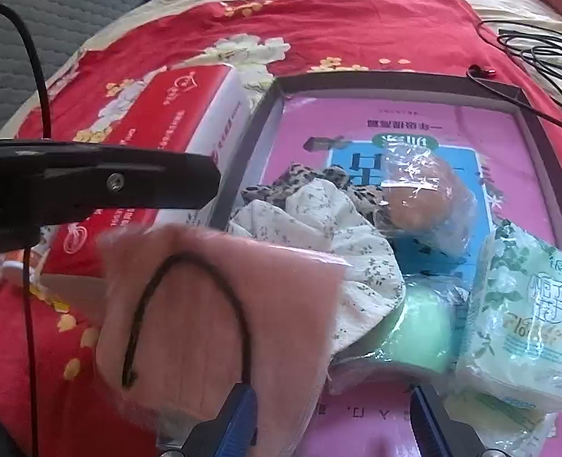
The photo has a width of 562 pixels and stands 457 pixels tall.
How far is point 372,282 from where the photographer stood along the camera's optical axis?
0.133 meters

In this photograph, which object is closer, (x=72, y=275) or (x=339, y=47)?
(x=72, y=275)

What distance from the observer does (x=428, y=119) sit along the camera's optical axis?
26.6 centimetres

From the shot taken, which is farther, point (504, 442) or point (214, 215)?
point (214, 215)

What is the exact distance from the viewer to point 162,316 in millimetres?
122

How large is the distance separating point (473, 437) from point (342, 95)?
288 mm

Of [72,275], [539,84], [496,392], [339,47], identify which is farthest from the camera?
[339,47]

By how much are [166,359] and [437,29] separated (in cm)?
51.3

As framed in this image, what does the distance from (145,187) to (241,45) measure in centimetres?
44.6

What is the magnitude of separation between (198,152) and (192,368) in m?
0.126

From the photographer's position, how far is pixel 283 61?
0.392m

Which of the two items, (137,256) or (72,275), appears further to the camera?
(72,275)

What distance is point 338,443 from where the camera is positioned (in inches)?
5.60

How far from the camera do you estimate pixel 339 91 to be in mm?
297

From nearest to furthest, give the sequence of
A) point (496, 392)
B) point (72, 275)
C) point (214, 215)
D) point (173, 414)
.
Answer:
point (496, 392) → point (173, 414) → point (72, 275) → point (214, 215)

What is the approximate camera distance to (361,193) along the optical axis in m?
0.177

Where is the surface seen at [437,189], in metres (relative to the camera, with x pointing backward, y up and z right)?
(-0.154, 0.021, 0.074)

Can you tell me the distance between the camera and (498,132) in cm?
24.4

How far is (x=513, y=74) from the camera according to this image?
0.303 m

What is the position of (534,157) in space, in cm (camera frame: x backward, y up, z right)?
(-21.7, 6.7, 19.3)

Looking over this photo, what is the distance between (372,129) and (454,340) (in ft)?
0.628

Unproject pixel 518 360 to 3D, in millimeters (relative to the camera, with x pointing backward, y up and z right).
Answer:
(-98, -45, 87)

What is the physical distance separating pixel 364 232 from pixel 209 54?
1.425 ft
